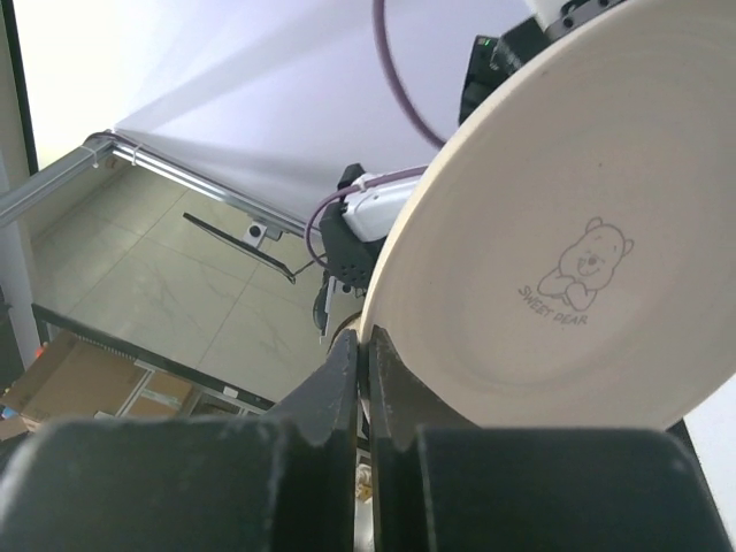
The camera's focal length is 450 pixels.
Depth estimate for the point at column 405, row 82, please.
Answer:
73.4 cm
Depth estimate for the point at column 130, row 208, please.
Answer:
335.8 cm
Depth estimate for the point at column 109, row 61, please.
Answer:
82.3 cm
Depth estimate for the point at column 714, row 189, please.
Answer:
16.3 cm
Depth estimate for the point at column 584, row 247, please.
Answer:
16.8 cm
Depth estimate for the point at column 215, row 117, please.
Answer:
85.4 cm
